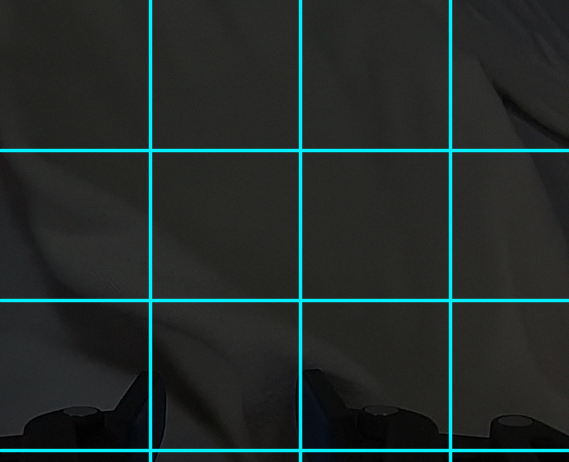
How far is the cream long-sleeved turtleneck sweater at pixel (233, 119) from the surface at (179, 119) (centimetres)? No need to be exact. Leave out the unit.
3
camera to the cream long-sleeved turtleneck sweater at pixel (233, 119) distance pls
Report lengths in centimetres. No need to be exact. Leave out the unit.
31
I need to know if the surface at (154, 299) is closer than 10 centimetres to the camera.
No
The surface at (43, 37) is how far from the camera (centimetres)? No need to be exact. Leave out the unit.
29
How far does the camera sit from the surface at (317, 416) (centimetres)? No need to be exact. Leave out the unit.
11
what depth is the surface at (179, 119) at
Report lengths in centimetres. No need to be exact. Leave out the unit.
30
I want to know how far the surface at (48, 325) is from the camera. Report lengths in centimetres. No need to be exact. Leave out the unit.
21
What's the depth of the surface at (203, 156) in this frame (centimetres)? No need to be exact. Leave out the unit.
29
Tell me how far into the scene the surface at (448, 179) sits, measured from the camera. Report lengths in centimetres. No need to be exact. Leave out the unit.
36
